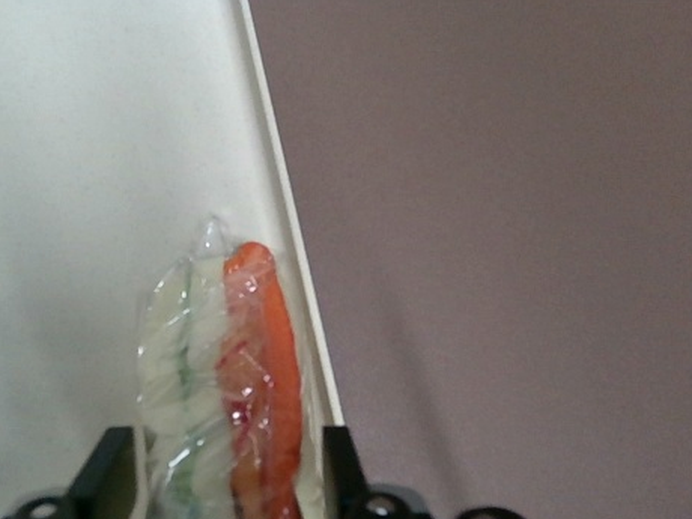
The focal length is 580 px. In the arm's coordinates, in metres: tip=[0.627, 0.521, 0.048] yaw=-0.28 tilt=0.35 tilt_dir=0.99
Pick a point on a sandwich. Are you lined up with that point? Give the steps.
Sandwich: at (233, 370)
Going straight down, the gripper lands at: (229, 442)
Error right in the picture ≈ 0.001 m
Error up in the picture ≈ 0.021 m
Picture right, in the arm's axes = (cos(yaw), sin(yaw)) = (cos(-0.28), sin(-0.28)) = (0.961, -0.276)
Picture up, in the arm's axes = (-sin(yaw), cos(yaw)) = (0.276, 0.961)
Move = error right × picture right + error up × picture up = 0.001 × (0.961, -0.276) + 0.021 × (0.276, 0.961) = (0.007, 0.020) m
New position = tip + move = (0.627, 0.521) + (0.007, 0.020) = (0.634, 0.541) m
Length of the move = √(0.007² + 0.020²) = 0.021 m
Lined up (within 0.02 m)? 0.021 ≥ 0.02, so no
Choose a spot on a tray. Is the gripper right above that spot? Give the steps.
Tray: at (8, 115)
Going straight down, the gripper lands at: (229, 442)
Error right in the picture ≈ -0.084 m
Error up in the picture ≈ 0.118 m
Picture right, in the arm's axes = (cos(yaw), sin(yaw)) = (cos(-0.28), sin(-0.28)) = (0.961, -0.276)
Picture up, in the arm's axes = (-sin(yaw), cos(yaw)) = (0.276, 0.961)
Move = error right × picture right + error up × picture up = -0.084 × (0.961, -0.276) + 0.118 × (0.276, 0.961) = (-0.048, 0.137) m
New position = tip + move = (0.627, 0.521) + (-0.048, 0.137) = (0.579, 0.658) m
Length of the move = √((-0.048)² + 0.137²) = 0.145 m
Lined up (within 0.02 m)? 0.145 ≥ 0.02, so no
